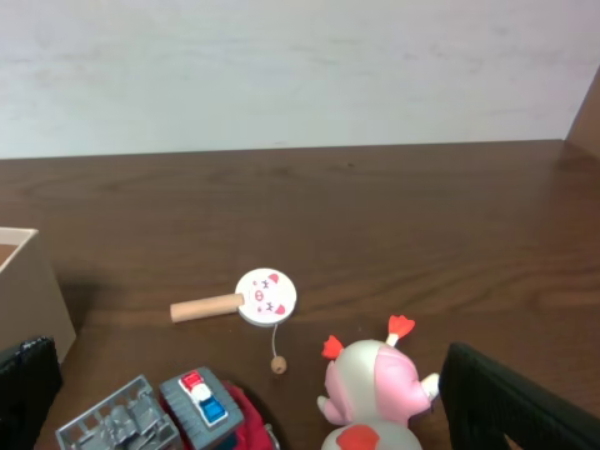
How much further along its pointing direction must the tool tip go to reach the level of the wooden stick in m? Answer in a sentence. The axial distance from the jaws to the wooden stick is 0.19 m.
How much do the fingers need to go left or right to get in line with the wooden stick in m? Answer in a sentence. Measured sideways from the fingers, the position of the wooden stick is 0.03 m to the left.
